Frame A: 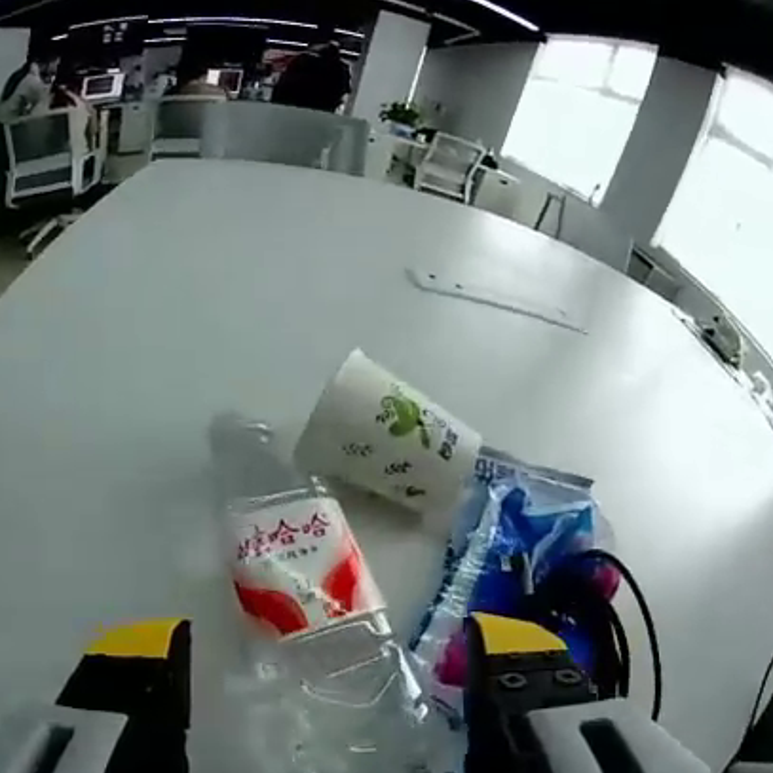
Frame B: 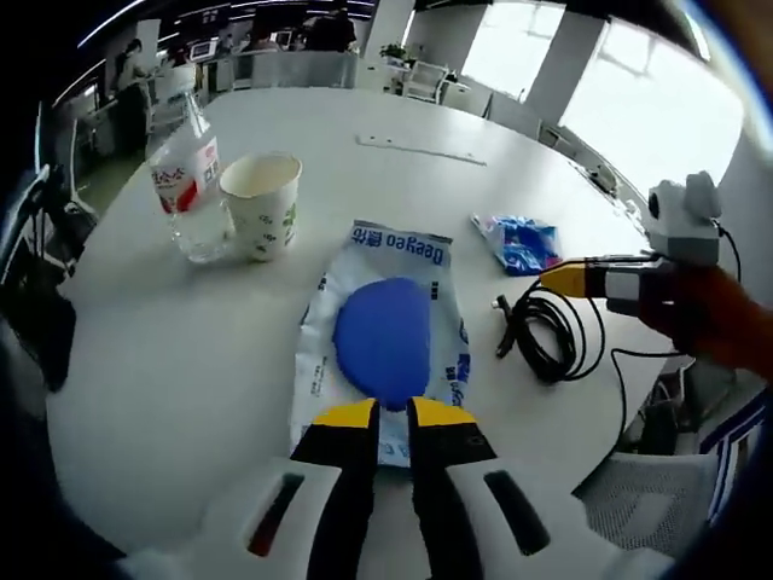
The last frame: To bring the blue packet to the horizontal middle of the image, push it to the left.
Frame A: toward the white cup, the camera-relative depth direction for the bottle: farther
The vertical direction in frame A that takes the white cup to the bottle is down.
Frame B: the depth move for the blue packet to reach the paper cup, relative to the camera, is closer
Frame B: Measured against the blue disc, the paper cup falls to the left in the image.
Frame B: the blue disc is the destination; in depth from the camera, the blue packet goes closer
